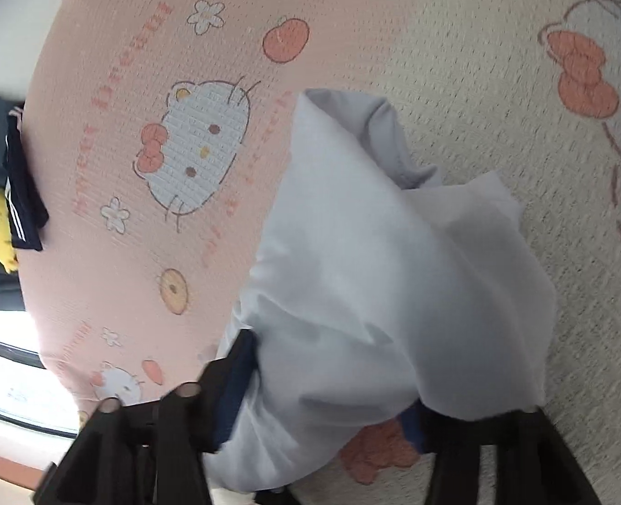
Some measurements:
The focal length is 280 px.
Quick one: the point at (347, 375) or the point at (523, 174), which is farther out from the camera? The point at (523, 174)
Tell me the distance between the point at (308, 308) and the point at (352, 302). 18 mm
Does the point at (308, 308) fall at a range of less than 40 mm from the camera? No
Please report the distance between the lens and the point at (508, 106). 111 mm
